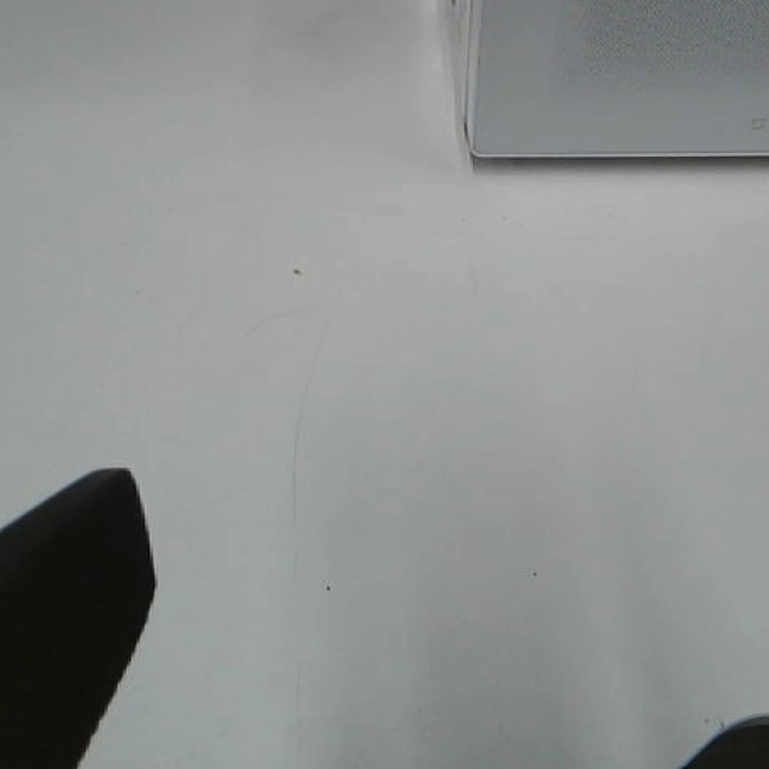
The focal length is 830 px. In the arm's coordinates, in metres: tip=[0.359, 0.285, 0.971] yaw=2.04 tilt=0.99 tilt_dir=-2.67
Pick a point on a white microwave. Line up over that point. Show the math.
White microwave: pixel (589, 58)
Where the gripper would land: below the image
Error right in the image ~ 0.065 m
Error up in the image ~ 0.355 m
Image right, in the arm's axes = (cos(yaw), sin(yaw)) = (cos(2.04), sin(2.04)) = (-0.452, 0.892)
Image up, in the arm's axes = (-sin(yaw), cos(yaw)) = (-0.892, -0.452)
Move = error right * image right + error up * image up = 0.065 * (-0.452, 0.892) + 0.355 * (-0.892, -0.452) = (-0.346, -0.102) m
New position = tip + move = (0.359, 0.285) + (-0.346, -0.102) = (0.013, 0.183) m
Distance to move = sqrt((-0.346)**2 + (-0.102)**2) = 0.361 m
Lined up before the move (within 0.02 m)? 0.361 >= 0.02, so no
